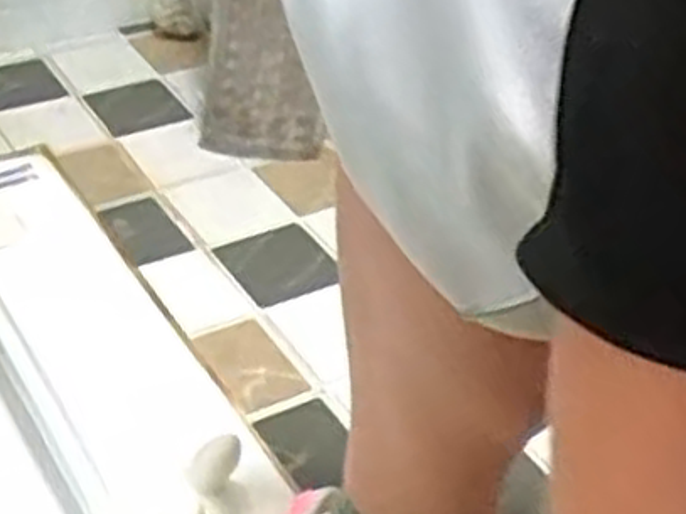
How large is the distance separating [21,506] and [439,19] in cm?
66.4

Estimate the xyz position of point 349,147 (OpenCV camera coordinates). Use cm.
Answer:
(0.3, -4.4, 44.9)

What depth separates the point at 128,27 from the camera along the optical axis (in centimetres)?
131.4

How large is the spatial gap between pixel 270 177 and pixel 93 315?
0.253m

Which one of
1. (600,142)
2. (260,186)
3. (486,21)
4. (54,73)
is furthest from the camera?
(54,73)

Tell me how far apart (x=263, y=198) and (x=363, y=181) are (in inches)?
24.61

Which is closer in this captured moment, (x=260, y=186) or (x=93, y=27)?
(x=260, y=186)

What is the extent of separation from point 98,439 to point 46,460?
0.049 m

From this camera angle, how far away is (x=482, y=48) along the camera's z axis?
15.88 inches

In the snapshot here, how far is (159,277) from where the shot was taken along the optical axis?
3.179 feet

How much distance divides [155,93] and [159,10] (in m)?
0.130

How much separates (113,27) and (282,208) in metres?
0.410

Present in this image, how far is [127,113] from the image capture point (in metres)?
1.190

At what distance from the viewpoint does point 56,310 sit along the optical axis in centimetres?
94.1

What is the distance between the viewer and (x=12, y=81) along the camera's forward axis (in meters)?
1.212

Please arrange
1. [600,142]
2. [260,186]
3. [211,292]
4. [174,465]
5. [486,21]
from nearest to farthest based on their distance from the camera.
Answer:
[600,142], [486,21], [174,465], [211,292], [260,186]

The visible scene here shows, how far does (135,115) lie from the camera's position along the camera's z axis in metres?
1.186

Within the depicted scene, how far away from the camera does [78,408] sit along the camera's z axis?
0.907 m

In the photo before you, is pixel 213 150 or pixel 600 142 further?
pixel 213 150

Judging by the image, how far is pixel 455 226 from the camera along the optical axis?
441mm

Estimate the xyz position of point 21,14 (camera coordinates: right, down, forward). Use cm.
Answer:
(-37.8, -28.5, 126.1)

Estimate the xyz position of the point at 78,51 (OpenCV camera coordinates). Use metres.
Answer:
(-0.315, -0.245, 1.290)

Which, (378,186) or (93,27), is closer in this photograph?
(378,186)
